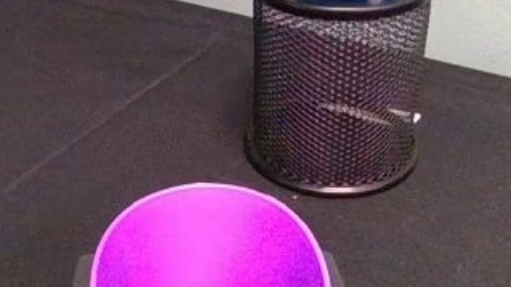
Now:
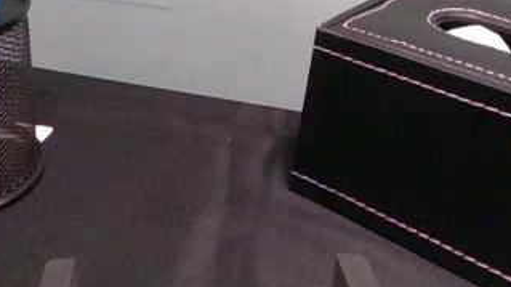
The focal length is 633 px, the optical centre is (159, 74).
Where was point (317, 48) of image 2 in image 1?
out of view
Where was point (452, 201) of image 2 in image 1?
out of view
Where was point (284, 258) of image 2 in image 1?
out of view
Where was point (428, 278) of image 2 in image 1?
out of view
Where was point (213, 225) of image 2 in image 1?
out of view
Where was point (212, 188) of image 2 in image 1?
out of view
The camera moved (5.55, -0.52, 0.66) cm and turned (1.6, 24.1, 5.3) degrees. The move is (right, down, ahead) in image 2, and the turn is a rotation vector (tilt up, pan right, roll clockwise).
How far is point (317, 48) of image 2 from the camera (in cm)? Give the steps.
In image 1: out of view, so can't triangulate
Depth: about 30.1 cm
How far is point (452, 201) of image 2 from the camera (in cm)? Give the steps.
In image 1: out of view, so can't triangulate
Depth: about 28.1 cm
